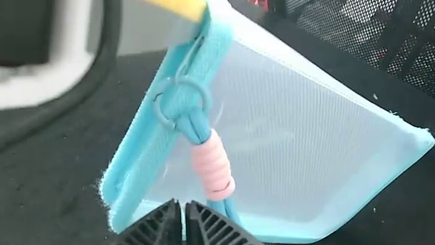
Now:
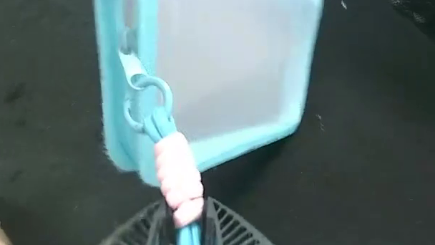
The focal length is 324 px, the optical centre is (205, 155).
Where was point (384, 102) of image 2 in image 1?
out of view
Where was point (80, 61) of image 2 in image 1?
hidden
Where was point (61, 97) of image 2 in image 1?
hidden
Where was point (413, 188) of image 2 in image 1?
out of view
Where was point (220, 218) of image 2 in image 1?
on the gripper
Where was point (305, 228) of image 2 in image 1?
out of view
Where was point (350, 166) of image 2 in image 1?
out of view
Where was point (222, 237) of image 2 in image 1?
on the gripper
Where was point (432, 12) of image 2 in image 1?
out of view
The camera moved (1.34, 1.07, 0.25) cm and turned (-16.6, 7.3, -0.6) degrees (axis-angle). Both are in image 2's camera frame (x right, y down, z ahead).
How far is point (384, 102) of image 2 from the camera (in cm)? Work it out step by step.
Match in image 1: out of view, so can't triangulate
Depth ≈ 32.2 cm
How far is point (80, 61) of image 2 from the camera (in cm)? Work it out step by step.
Match in image 1: hidden, so can't triangulate
Depth ≈ 30.0 cm
